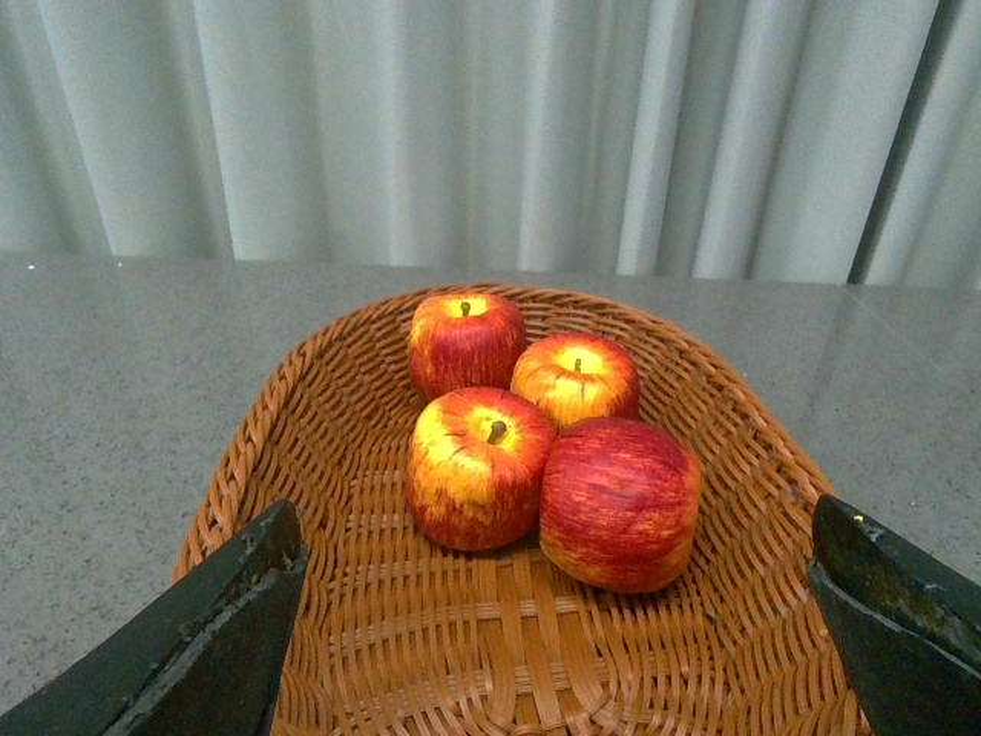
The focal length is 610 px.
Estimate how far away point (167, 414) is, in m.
0.388
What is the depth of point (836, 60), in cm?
54.7
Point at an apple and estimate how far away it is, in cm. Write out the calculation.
Position in the image: (621, 483)
Edges: (606, 587), (631, 420)
Size in the image = sqrt((631 - 606)^2 + (587 - 420)^2) = 169 px
Real size: about 6.6 cm
Distance = focal length * real size / size in the image = 610 * 6.6 / 169 = 23.8 cm
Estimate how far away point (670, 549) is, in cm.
23.2
